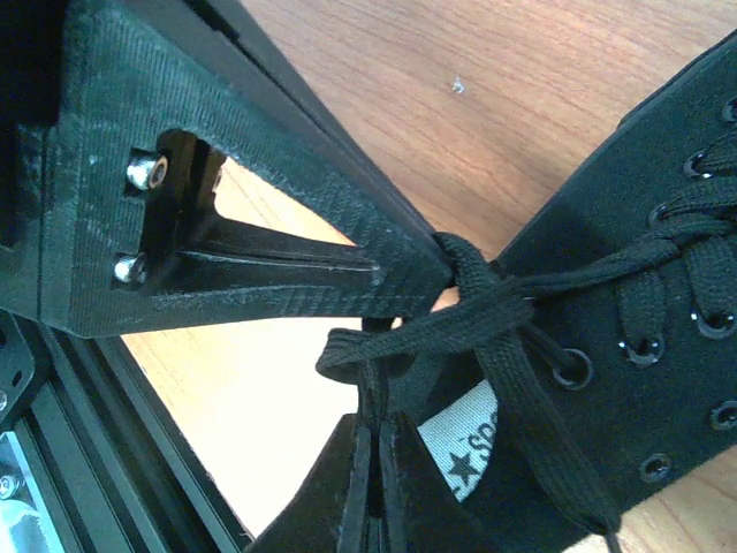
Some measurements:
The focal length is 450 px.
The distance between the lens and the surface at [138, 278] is 9 centimetres.
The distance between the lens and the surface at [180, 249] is 10 centimetres.
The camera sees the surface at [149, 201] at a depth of 8 centimetres.
